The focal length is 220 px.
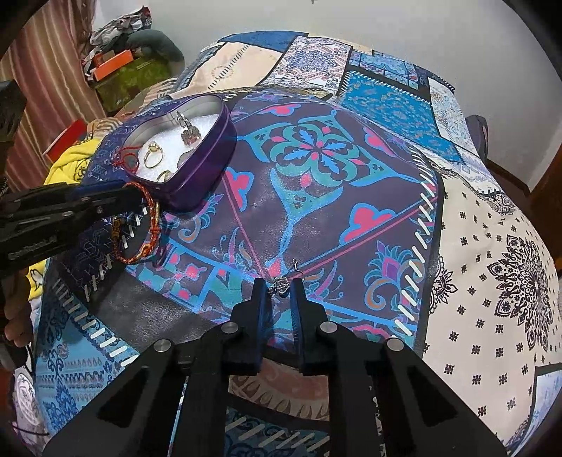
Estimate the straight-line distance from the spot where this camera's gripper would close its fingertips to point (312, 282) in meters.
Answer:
0.023

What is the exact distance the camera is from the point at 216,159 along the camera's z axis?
14.6 cm

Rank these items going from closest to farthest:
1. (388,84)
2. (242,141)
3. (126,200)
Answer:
(126,200)
(242,141)
(388,84)

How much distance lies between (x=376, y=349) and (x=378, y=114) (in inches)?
15.22

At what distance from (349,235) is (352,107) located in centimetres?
28.9

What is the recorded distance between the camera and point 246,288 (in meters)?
0.125

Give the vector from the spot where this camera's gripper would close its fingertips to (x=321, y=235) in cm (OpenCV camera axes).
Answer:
(2.8, -3.5, 0.2)

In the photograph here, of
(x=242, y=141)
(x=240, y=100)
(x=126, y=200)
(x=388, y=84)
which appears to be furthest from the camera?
(x=388, y=84)

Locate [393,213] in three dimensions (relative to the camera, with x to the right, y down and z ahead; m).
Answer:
(0.080, -0.013, 0.129)

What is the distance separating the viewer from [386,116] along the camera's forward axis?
315mm

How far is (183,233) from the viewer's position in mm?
139

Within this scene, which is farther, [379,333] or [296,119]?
[296,119]

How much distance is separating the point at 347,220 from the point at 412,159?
99mm

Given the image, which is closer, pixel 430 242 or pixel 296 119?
pixel 430 242

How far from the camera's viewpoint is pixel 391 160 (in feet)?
0.488

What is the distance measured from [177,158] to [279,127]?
0.084 m

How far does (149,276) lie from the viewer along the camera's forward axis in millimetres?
121

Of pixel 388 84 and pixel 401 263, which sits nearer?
pixel 401 263

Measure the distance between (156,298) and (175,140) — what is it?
123 millimetres

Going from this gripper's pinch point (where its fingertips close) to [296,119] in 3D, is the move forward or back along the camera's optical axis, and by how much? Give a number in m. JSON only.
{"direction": "forward", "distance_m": 0.039}

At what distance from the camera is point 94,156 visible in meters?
0.206

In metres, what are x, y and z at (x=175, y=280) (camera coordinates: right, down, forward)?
(-0.060, 0.029, 0.122)

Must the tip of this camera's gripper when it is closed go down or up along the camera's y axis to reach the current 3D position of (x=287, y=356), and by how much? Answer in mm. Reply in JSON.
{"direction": "down", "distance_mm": 30}

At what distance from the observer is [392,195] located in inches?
5.18

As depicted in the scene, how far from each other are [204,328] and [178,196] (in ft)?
0.281

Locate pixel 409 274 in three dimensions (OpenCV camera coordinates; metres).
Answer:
(0.089, 0.027, 0.121)

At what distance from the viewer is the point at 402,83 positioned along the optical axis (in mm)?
371
